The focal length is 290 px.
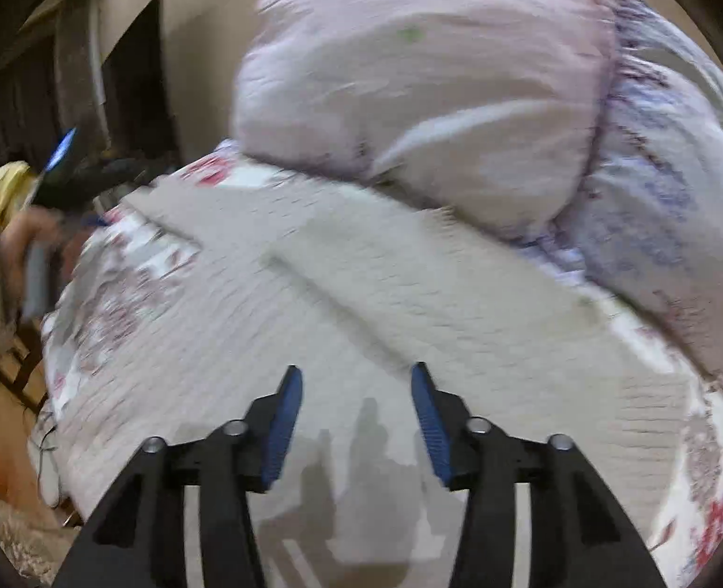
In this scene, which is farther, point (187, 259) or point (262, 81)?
point (262, 81)

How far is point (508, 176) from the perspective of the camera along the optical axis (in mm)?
237

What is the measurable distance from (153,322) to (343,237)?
207 millimetres

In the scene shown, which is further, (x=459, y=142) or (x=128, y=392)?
(x=459, y=142)

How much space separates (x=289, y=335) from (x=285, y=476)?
0.345ft

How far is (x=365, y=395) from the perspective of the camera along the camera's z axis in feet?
0.610

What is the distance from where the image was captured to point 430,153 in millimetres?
262

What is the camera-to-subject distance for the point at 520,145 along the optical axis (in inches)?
8.41

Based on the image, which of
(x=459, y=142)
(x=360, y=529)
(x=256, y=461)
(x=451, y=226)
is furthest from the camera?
(x=451, y=226)

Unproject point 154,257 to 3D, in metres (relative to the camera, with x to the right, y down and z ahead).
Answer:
(-0.245, -0.045, 0.277)

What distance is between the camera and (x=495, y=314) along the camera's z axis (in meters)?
0.225

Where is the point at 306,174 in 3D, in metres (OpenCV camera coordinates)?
(-0.076, -0.168, 0.375)

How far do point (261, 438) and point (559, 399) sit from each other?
212 millimetres

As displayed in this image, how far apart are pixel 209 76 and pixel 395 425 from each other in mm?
962

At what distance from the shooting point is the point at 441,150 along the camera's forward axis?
9.96 inches

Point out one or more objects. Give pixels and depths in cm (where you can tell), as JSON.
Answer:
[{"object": "bulky pinkish duvet", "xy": [453, 101], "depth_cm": 22.0}, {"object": "beige cable-knit sweater", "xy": [312, 322]}]

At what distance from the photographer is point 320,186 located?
348 millimetres

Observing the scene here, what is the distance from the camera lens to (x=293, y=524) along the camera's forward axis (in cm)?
12.9
